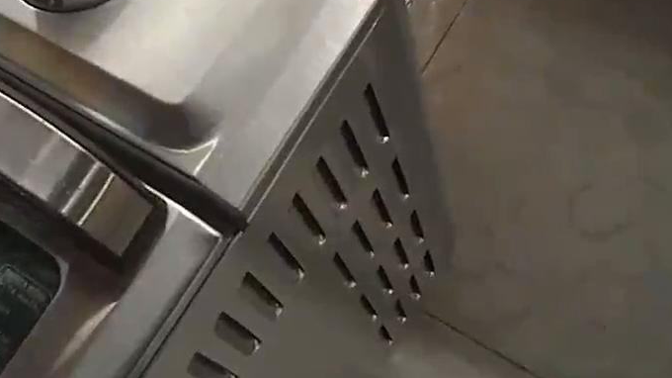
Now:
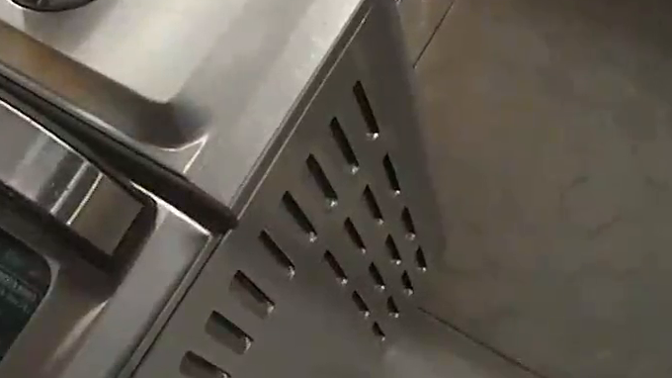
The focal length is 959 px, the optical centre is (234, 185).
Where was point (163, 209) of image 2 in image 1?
[173, 210]
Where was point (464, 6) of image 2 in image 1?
[474, 10]
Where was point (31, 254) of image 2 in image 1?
[41, 254]
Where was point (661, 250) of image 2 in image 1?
[669, 257]
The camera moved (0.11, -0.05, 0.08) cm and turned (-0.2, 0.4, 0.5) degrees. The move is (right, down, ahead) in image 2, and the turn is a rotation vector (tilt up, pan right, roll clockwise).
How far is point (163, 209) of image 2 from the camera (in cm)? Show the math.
Match in image 1: (173, 210)
Lens distortion: small
Corrected for the turn = (173, 210) rotated by (0.2, -0.4, -0.5) degrees = (166, 207)
Parallax in x = 166 - 163 = 3 px, too small to triangulate
Depth ≈ 27.3 cm
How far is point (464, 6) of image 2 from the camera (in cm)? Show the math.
Match in image 1: (474, 10)
Lens distortion: small
Corrected for the turn = (474, 10) rotated by (0.2, -0.4, -0.5) degrees = (466, 5)
Parallax in x = 466 - 464 = 2 px, too small to triangulate
Depth ≈ 68.9 cm
